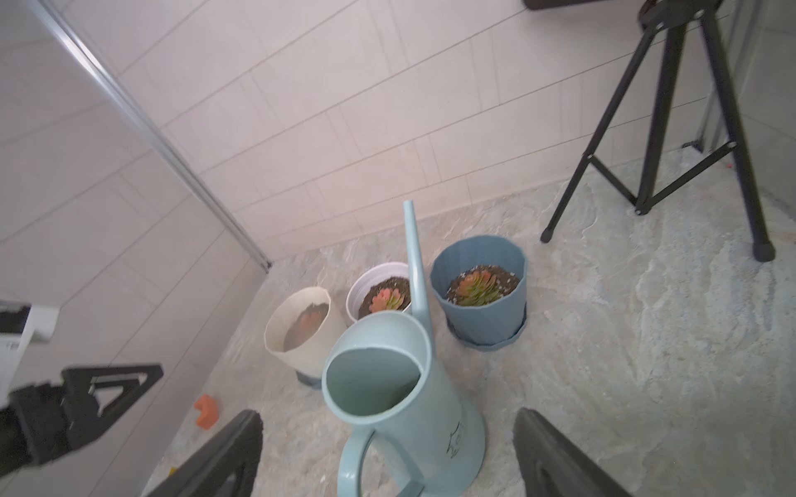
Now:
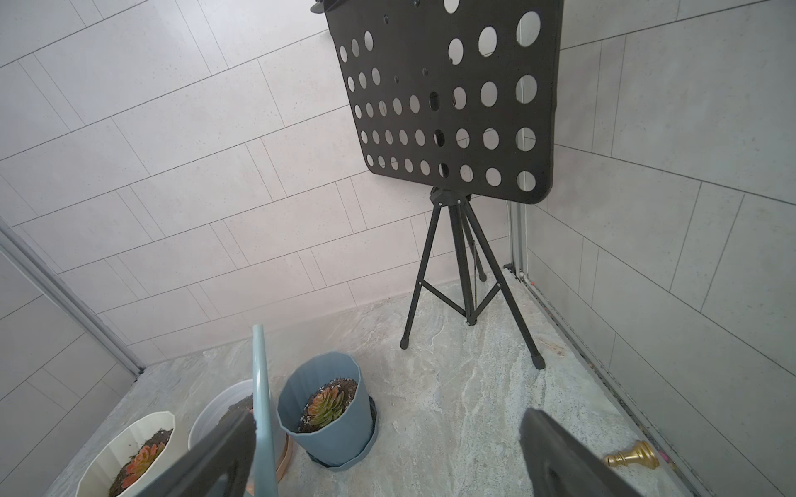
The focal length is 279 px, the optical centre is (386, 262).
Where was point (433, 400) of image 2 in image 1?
[595, 293]
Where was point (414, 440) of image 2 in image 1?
[576, 328]
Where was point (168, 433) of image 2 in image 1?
[321, 305]
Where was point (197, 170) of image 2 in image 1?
[312, 43]
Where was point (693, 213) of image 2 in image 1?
out of view
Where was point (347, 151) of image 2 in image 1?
out of view
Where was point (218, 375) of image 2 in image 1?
[341, 267]
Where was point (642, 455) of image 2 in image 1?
out of view
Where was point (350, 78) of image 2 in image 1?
out of view
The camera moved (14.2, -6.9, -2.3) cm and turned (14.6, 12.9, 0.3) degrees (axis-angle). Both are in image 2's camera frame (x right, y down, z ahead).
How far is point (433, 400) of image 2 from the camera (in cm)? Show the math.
Same point in image 1: (595, 293)
Lens distortion: small, but non-square pixels can throw off triangulation
Depth by eye ≈ 49.6 cm
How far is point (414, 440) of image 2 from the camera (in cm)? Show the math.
Same point in image 1: (576, 328)
Lens distortion: small, but non-square pixels can throw off triangulation
Depth by eye ≈ 45.2 cm
